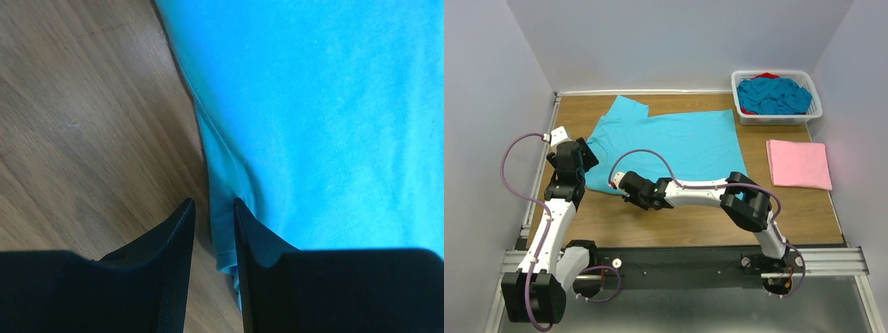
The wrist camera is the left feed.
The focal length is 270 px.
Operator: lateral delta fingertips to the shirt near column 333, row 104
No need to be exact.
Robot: right by 7 cm
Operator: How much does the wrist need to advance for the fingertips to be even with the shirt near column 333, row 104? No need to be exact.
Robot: 4 cm
